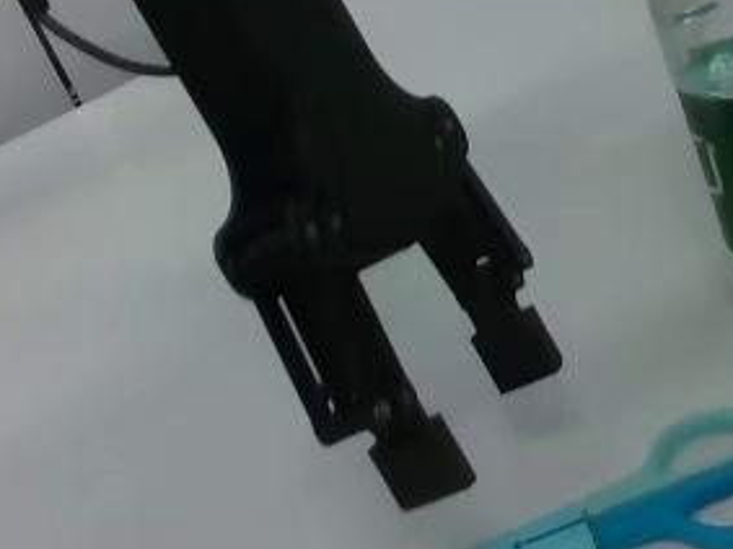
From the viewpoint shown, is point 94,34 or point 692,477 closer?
point 692,477

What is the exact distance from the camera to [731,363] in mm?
449

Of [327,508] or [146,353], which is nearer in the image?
[327,508]

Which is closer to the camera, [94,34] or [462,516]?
[462,516]

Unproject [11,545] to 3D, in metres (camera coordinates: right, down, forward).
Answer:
(-0.114, 0.087, 0.517)

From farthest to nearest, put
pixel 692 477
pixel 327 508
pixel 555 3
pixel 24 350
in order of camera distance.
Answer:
pixel 555 3, pixel 24 350, pixel 327 508, pixel 692 477

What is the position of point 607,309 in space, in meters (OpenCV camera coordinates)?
(0.077, 0.011, 0.499)

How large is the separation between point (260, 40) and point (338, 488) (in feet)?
0.56

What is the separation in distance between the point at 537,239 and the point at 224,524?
0.510 ft

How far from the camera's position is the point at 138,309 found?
632 millimetres

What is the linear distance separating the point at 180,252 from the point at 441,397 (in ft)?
0.68

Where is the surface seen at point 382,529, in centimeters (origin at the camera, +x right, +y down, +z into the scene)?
(0.5, 7.2, 44.6)

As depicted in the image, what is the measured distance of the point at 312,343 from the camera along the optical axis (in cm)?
36.0

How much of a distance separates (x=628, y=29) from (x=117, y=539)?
0.33 metres

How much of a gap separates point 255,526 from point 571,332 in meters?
0.12

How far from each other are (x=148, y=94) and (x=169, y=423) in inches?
13.96

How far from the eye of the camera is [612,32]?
2.273 feet

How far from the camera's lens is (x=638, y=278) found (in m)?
0.51

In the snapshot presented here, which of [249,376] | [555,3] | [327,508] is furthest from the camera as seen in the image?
[555,3]

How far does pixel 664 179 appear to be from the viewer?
0.56 meters

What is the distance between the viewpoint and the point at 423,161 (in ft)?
1.20

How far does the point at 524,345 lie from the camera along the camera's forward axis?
1.368 feet

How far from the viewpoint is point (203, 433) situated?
1.738ft
